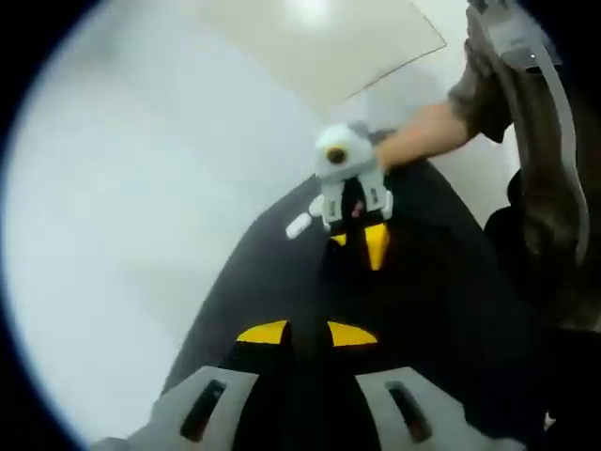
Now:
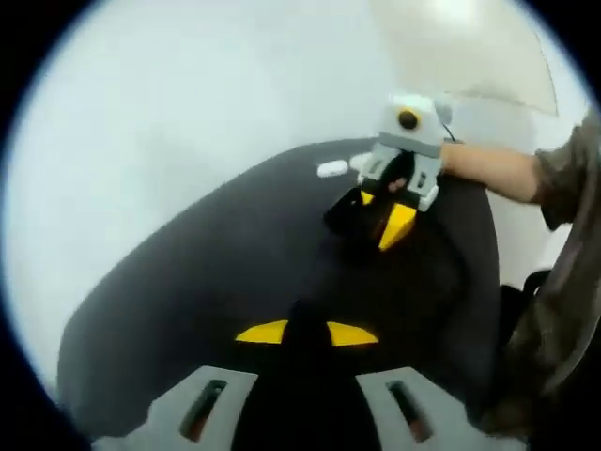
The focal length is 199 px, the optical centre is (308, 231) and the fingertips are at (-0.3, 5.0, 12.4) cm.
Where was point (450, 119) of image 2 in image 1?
[367, 129]
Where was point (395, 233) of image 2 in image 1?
[379, 250]
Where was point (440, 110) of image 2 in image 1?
[356, 127]
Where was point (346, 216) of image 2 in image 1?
[335, 265]
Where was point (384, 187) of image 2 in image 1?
[348, 218]
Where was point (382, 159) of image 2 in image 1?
[334, 199]
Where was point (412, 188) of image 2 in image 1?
[371, 207]
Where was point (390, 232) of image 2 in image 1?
[374, 252]
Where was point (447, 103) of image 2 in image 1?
[358, 117]
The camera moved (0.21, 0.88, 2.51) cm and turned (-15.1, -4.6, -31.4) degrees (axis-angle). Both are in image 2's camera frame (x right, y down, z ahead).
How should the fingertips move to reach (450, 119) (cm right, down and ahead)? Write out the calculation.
Same point in image 1: (367, 129)
Lens distortion: too large to triangulate
Depth by eye ≈ 16.1 cm
Right of the camera ≈ 16.7 cm
Down from the camera ≈ -13.1 cm
From the fingertips = (right, down, depth) − fingertips = (16.7, -13.1, 16.1) − (-0.3, 5.0, 12.4) = (17.0, -18.1, 3.7) cm
If I closed now, would that point be between the fingertips? no
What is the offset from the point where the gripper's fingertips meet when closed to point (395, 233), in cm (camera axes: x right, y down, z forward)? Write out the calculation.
Same point in image 1: (379, 250)
Lens distortion: small
Corrected for the turn = (379, 250) rotated by (15.1, 4.6, 31.4) degrees = (389, 239)
Disparity in x = 389 − 395 = -6 px, too small to triangulate
Depth by eye ≈ 16.9 cm
Right of the camera ≈ 8.0 cm
Down from the camera ≈ 0.2 cm
From the fingertips = (right, down, depth) − fingertips = (8.0, 0.2, 16.9) − (-0.3, 5.0, 12.4) = (8.3, -4.8, 4.5) cm
If I closed now, would that point be between the fingertips? no
